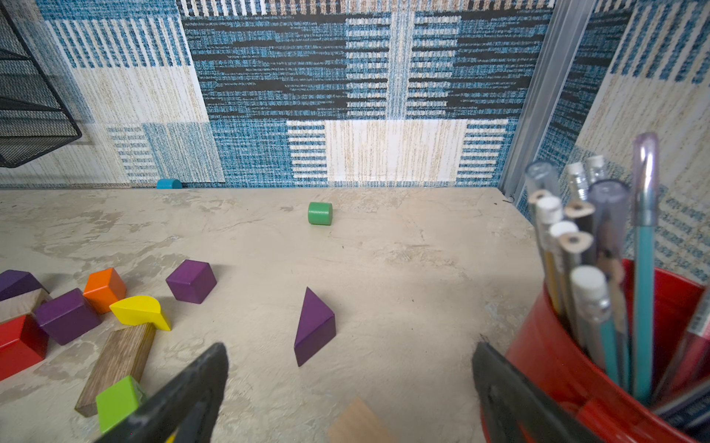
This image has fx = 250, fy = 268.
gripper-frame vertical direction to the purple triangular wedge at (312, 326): down
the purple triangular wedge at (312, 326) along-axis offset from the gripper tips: 0.085 meters
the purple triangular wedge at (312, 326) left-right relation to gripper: left
